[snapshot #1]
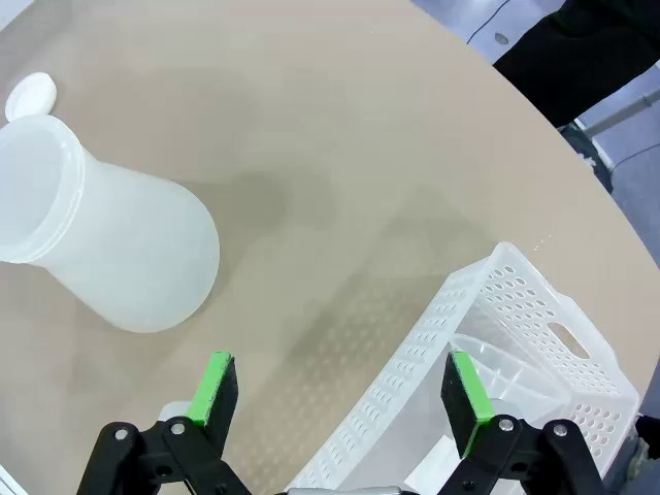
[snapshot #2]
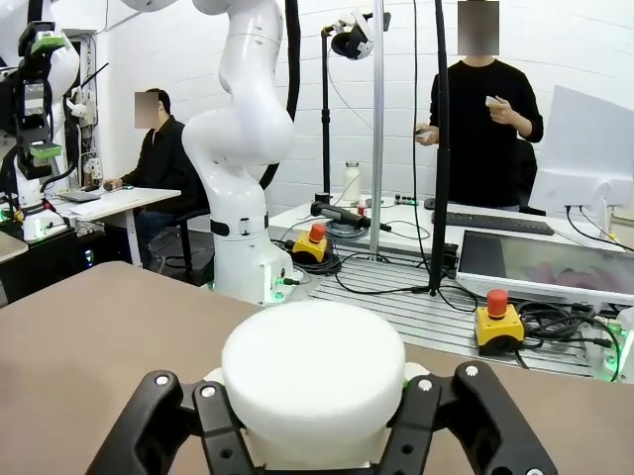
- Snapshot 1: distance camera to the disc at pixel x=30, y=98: 0.234 meters
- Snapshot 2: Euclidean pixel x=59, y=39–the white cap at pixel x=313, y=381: 0.319 meters
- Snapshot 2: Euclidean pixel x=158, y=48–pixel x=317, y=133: 2.071 meters
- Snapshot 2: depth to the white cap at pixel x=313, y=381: 0.090 meters
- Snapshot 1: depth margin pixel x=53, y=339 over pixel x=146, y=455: 0.142 meters
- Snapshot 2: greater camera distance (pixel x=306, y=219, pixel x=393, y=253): Pixel x=306, y=219
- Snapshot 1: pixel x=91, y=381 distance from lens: 0.226 meters
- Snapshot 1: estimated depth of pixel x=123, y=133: 0.255 meters
